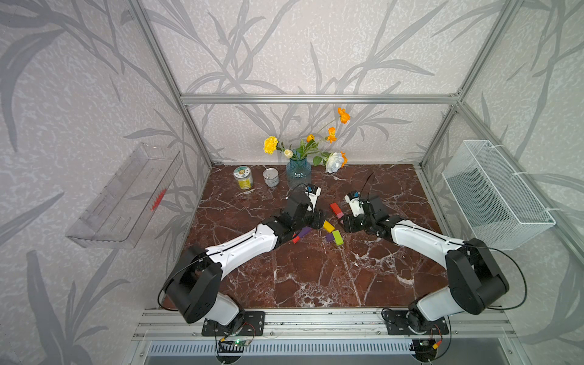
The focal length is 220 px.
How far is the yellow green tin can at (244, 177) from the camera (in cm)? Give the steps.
True span ≈ 12.5 cm
Edges: (239, 165), (249, 189)
Span in pixels = √((249 − 239)² + (189 − 165)²) = 26 px
Depth = focal length × true span ÷ span in pixels = 220 × 12.5 ÷ 26 = 105.8 cm
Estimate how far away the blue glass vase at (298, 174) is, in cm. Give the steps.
True span ≈ 11.7 cm
Edges: (286, 174), (311, 174)
Span in pixels = 311 − 286 = 25 px
Depth = focal length × true span ÷ span in pixels = 220 × 11.7 ÷ 25 = 103.0 cm
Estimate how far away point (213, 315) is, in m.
0.550
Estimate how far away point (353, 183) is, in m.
1.156
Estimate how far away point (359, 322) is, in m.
0.766
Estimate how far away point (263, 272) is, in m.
0.866
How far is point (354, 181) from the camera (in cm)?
116.1
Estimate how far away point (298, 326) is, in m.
0.751
